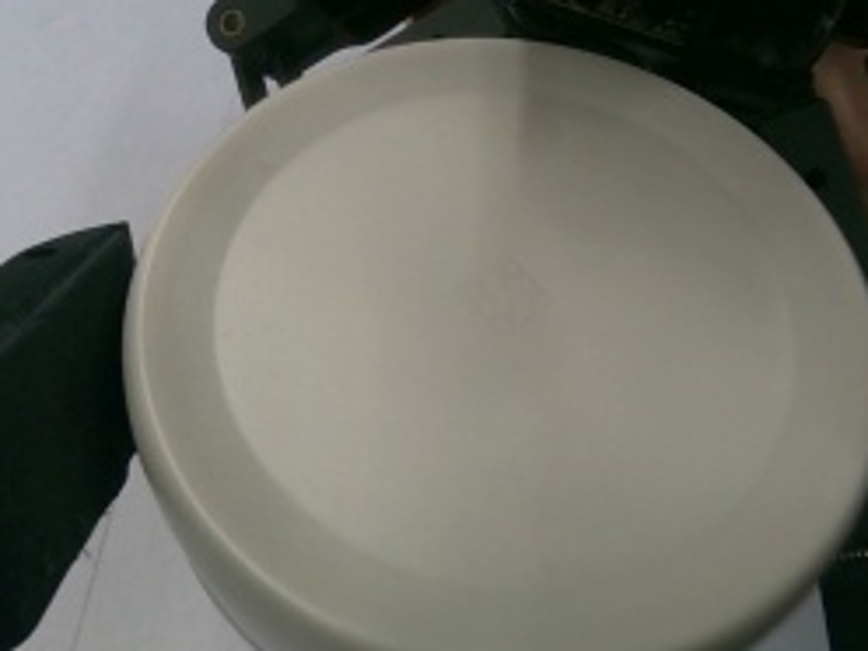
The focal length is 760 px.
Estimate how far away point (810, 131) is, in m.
0.122
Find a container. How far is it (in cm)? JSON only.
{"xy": [502, 369], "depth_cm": 7.7}
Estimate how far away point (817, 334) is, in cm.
8.0
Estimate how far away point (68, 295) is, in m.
0.076
